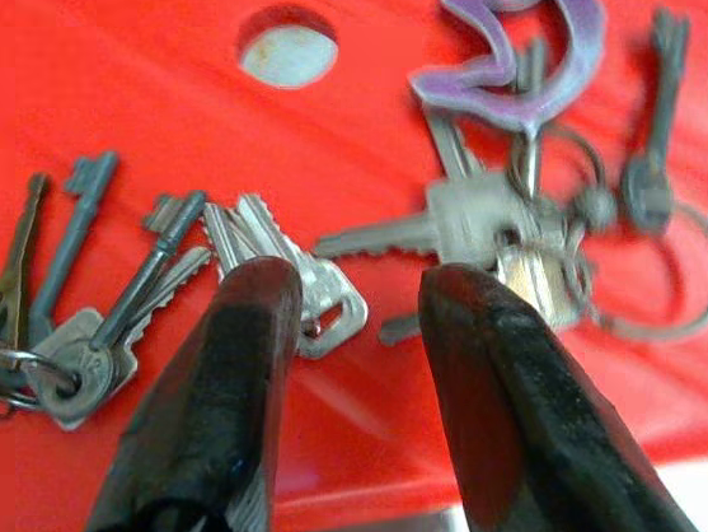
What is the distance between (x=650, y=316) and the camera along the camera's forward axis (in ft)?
0.394

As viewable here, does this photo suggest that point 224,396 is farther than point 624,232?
No

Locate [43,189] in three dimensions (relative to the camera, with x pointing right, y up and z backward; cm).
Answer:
(-9.3, 2.3, -14.8)

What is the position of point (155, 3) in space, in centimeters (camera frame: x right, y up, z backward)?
(-6.7, 8.8, -16.4)

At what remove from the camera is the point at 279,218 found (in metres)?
0.139

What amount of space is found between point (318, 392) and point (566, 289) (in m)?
0.065

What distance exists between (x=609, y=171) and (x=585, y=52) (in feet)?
0.106

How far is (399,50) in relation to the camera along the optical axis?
148mm

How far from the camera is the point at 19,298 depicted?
0.136 meters

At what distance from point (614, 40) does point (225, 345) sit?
0.132 m

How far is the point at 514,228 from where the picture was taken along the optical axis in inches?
4.91

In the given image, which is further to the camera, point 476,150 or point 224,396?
point 476,150

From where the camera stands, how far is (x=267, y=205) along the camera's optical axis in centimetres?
14.0

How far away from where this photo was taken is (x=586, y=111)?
0.132 meters

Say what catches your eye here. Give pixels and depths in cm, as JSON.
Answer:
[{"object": "purple plastic tag", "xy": [521, 110], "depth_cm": 12.8}]

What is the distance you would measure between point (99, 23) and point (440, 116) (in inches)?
4.70

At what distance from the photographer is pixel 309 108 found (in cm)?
14.7
